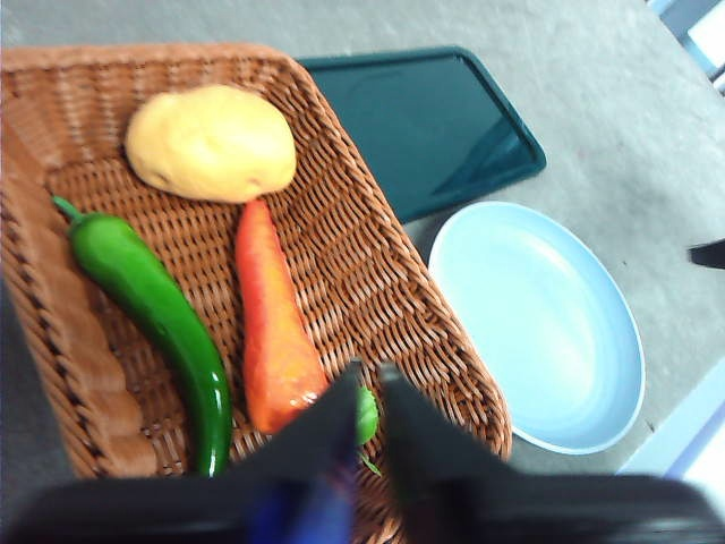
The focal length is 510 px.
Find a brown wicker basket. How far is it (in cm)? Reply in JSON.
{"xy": [374, 273], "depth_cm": 31.4}
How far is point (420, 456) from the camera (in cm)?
8.4
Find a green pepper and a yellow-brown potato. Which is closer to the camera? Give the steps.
Green pepper: at (160, 312), depth ≈ 25.1 cm
Yellow-brown potato: at (212, 144), depth ≈ 27.7 cm
Comparison: 25.1 < 27.7
Closer to the camera: green pepper
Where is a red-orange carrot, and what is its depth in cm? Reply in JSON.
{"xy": [272, 328], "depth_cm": 26.8}
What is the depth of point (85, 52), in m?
0.27
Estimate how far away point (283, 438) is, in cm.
9.0
